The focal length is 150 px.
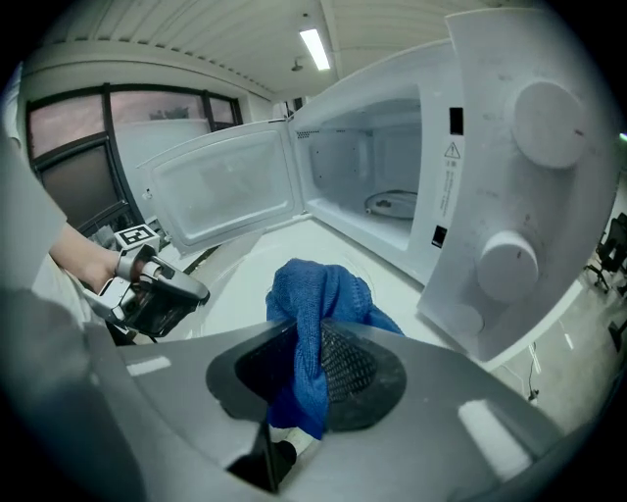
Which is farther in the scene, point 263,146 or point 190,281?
point 263,146

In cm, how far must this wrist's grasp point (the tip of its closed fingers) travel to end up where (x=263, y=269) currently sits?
16.7

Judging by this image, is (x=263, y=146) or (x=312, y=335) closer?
(x=312, y=335)

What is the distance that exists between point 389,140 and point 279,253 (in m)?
0.417

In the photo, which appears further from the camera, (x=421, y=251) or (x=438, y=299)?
(x=421, y=251)

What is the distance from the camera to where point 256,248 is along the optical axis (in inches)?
12.44

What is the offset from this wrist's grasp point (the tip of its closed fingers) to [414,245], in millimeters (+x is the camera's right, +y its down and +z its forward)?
(124, -54, 39)

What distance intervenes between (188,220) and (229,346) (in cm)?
34.1

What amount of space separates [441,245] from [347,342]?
127 mm

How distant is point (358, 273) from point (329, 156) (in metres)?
0.324

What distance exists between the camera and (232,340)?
0.210 ft

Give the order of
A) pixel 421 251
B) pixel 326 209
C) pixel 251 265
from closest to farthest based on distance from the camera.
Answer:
pixel 421 251 → pixel 251 265 → pixel 326 209

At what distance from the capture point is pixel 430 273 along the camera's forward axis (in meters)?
0.133

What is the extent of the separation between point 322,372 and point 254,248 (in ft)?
0.919

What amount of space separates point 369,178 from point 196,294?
20.50 inches

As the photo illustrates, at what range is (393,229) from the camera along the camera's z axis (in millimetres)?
213

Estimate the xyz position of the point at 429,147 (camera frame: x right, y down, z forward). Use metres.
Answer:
(0.103, -0.086, 0.093)

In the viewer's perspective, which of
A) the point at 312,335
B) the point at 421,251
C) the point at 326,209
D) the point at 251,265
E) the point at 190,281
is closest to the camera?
the point at 312,335

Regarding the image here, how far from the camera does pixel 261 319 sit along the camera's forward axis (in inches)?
6.64

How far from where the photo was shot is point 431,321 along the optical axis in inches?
5.04

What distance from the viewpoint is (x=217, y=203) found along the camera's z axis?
0.966 ft

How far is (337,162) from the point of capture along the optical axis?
38.3 centimetres

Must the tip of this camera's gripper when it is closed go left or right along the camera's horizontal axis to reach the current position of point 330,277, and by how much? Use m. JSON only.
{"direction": "right", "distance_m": 0.022}

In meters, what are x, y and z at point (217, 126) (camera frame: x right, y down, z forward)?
(-1.626, -2.065, 1.875)

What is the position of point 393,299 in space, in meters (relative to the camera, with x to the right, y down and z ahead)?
(0.104, 0.067, 0.165)

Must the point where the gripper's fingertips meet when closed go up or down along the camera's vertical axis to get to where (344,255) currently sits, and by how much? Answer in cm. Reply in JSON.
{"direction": "up", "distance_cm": 3.7}

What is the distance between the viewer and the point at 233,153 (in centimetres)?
26.4
